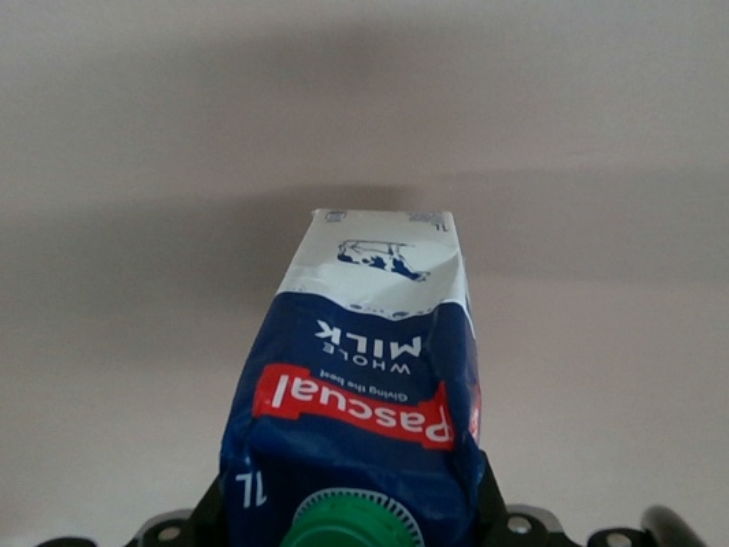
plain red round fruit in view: no
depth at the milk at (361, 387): 5.5 inches
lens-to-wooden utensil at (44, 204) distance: not in view
